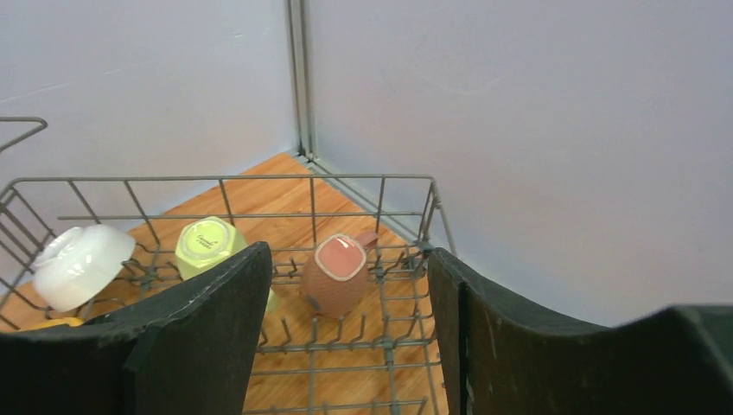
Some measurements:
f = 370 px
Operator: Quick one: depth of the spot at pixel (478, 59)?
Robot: 43.4 cm
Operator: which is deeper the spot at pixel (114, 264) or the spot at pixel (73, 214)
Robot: The spot at pixel (73, 214)
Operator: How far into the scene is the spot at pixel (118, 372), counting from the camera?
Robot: 6.0 cm
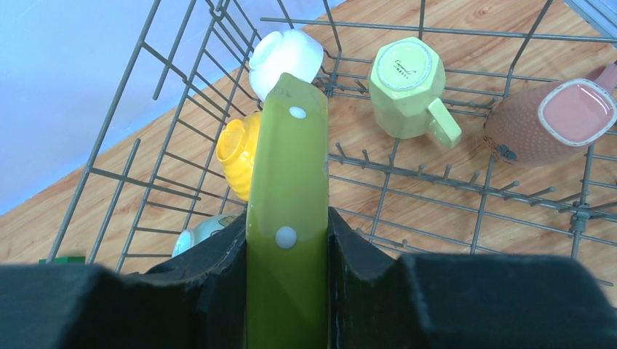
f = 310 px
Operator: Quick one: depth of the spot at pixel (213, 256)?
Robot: 8.5 cm
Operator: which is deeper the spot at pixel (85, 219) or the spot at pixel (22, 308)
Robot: The spot at pixel (85, 219)
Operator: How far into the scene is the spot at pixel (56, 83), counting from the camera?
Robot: 44.8 cm
